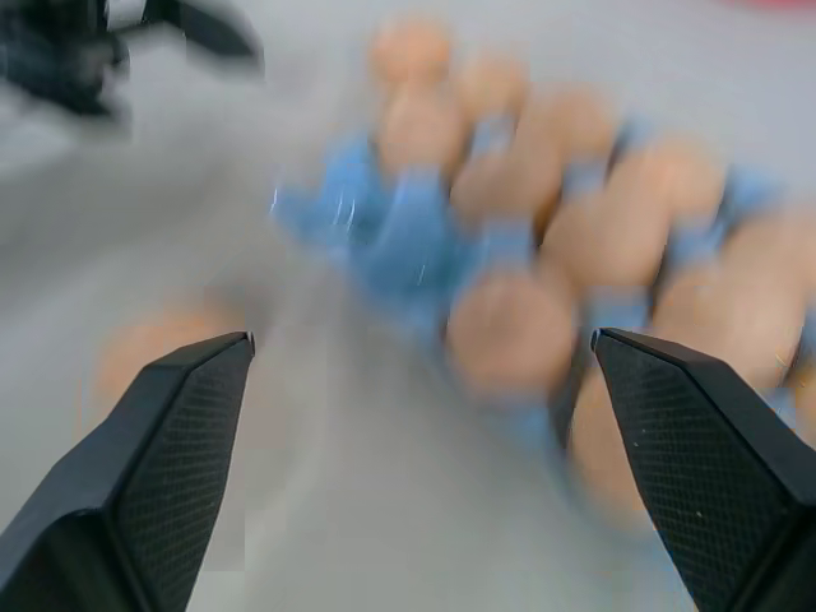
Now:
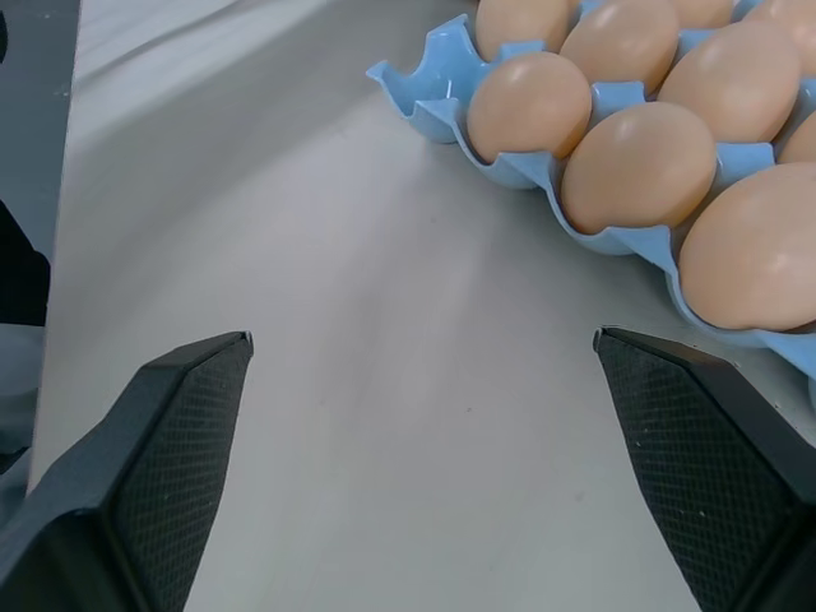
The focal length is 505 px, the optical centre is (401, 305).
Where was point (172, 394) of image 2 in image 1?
on the gripper
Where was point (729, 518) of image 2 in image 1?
on the gripper
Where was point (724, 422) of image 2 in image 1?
on the gripper
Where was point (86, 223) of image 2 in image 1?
out of view
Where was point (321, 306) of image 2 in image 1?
hidden
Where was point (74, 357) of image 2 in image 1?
out of view
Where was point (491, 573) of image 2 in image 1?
out of view
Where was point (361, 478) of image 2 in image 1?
out of view
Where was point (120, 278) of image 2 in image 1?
out of view
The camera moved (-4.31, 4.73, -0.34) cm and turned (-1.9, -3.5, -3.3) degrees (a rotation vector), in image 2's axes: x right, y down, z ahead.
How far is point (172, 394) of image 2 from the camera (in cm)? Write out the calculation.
Same point in image 1: it moves with the camera, so can't triangulate
Estimated depth ~ 6.8 cm
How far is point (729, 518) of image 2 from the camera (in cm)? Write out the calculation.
Same point in image 1: it moves with the camera, so can't triangulate
Estimated depth ~ 6.4 cm
